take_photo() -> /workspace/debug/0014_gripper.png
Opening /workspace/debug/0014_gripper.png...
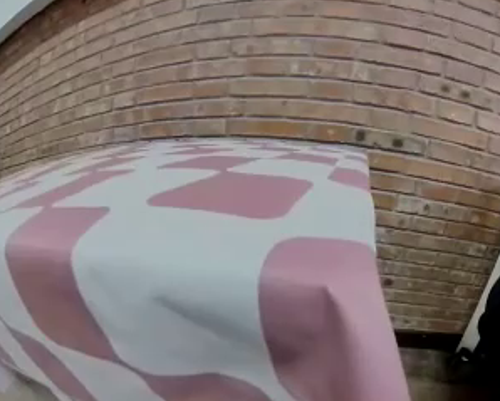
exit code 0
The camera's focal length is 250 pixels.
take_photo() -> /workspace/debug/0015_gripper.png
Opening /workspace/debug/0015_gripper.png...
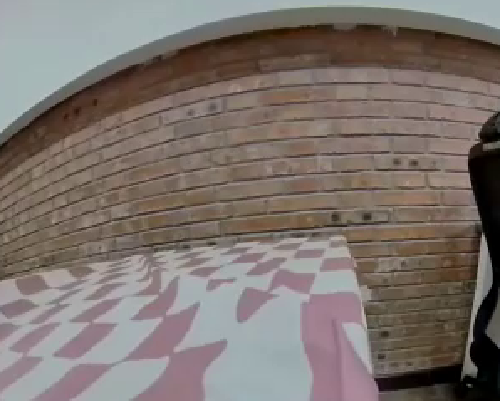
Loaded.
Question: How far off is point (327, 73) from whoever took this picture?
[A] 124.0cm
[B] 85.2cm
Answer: B

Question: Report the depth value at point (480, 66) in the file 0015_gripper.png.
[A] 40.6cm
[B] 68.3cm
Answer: B

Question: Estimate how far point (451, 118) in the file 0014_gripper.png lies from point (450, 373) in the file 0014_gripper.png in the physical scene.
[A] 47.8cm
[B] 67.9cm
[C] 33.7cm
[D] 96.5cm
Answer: D

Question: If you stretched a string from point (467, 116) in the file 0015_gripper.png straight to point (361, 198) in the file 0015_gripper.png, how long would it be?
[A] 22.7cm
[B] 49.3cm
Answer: B

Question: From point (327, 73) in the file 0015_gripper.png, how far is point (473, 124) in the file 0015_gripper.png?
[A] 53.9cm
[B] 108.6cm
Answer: A

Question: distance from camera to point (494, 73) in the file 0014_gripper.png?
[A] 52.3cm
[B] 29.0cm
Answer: A

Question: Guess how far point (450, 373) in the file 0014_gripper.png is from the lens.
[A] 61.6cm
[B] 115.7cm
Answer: A

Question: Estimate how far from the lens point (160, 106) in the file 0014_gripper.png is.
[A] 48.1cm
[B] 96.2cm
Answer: B

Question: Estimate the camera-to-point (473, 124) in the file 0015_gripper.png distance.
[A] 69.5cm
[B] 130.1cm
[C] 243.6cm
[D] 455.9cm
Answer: A

